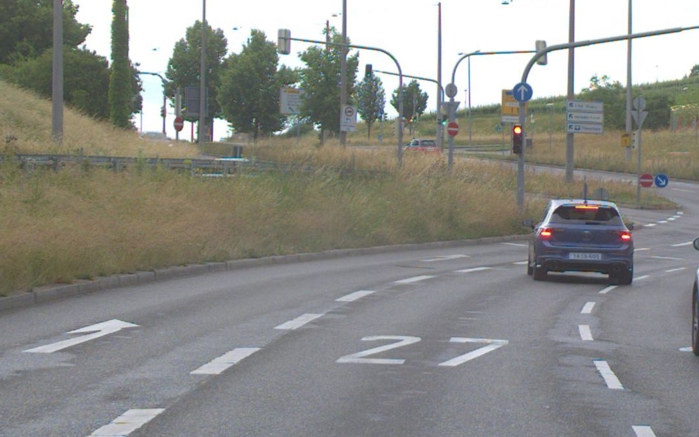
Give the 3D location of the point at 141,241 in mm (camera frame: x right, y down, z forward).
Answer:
(-2962, 326, 31944)

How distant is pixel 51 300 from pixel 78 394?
34.6 ft

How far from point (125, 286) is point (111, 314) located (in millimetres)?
4722

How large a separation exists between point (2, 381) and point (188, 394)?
1.45m

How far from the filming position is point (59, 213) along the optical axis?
33.1 meters

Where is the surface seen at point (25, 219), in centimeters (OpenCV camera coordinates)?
(-438, 2, 3045)

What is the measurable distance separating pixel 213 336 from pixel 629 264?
54.1ft

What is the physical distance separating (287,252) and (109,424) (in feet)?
92.8

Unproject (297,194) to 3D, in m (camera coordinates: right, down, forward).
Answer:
(-1.11, -0.52, 48.30)

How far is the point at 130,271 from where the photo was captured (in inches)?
1268

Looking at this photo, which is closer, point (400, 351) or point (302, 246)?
point (400, 351)

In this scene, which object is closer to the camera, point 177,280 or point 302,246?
point 177,280

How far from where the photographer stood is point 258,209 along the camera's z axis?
43155 millimetres

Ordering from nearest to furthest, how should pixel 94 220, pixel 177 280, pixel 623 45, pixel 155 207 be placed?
pixel 94 220 → pixel 177 280 → pixel 155 207 → pixel 623 45

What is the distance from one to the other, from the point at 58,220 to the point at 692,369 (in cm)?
1392

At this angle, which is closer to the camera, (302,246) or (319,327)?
(319,327)

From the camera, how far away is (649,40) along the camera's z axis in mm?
62850

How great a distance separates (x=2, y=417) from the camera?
48.1ft

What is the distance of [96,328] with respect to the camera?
2322 centimetres

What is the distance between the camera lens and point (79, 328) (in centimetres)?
2341

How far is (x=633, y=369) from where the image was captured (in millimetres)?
20051

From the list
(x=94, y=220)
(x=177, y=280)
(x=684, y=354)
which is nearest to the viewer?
(x=684, y=354)

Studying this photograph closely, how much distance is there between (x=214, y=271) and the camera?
118 ft
